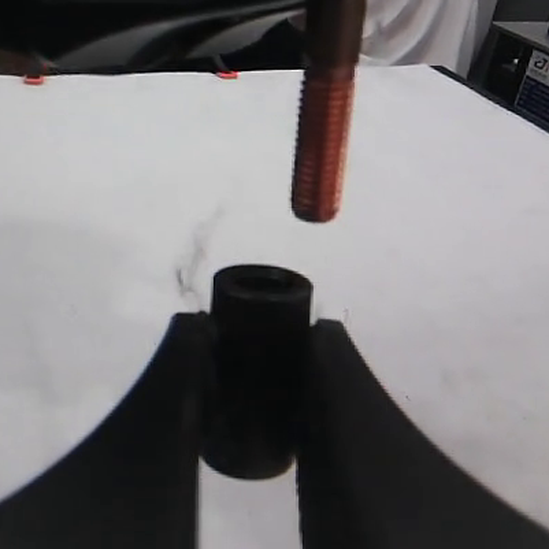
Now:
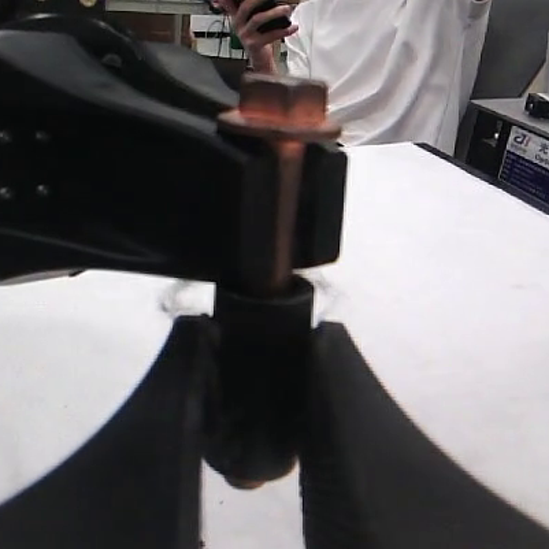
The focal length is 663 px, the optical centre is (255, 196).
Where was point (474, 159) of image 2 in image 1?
[491, 85]
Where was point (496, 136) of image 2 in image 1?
[516, 60]
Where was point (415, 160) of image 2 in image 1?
[429, 82]
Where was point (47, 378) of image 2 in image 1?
[51, 283]
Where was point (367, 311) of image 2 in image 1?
[375, 230]
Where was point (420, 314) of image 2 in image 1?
[429, 235]
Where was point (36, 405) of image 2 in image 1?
[40, 308]
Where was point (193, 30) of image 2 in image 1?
out of view
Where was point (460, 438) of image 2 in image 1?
[464, 355]
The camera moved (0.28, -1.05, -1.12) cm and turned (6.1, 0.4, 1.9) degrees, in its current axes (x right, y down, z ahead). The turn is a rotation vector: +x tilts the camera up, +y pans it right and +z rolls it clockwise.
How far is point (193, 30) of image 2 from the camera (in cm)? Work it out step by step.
Same point in image 1: out of view, so can't triangulate
Depth by eye: about 260.2 cm
